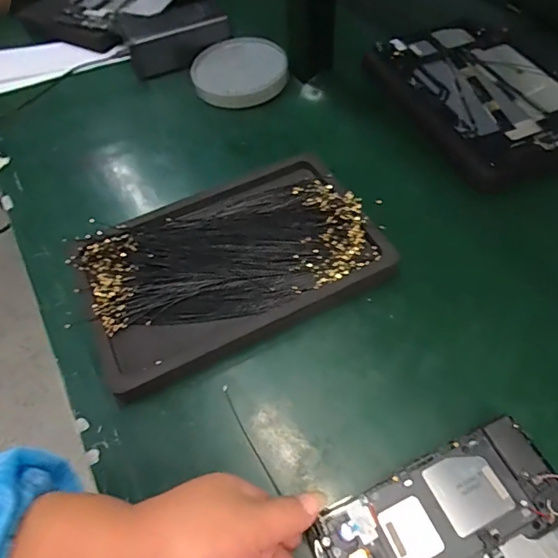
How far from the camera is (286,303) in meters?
0.365

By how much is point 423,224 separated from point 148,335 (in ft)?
0.823

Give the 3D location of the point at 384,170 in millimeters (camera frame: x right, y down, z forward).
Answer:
(99, -102, 432)

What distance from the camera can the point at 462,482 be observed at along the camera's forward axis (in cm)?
28.9

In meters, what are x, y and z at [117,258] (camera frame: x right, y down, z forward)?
(-0.134, -0.017, 0.380)

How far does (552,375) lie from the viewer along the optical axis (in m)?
0.337

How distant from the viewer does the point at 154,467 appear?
322 mm

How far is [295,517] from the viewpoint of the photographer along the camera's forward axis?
0.261m

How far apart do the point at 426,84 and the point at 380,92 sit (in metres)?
0.050

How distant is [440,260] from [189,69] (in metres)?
0.359

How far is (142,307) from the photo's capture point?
36.6cm

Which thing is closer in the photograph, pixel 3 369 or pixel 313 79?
pixel 313 79

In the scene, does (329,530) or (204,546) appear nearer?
(204,546)

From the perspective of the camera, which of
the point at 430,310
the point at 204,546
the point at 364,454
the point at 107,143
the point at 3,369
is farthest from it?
the point at 3,369

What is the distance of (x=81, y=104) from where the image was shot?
508mm

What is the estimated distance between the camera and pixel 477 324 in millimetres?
363

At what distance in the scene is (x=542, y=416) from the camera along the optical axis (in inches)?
12.63

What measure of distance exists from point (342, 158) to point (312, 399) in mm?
232

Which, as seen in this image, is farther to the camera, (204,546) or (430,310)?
(430,310)

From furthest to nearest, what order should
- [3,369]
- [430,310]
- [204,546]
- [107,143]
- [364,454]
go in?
[3,369], [107,143], [430,310], [364,454], [204,546]

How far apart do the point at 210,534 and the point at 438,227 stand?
0.991 feet

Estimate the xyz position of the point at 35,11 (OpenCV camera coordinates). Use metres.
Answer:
(-0.300, -0.331, 0.569)

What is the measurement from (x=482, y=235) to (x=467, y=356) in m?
0.115
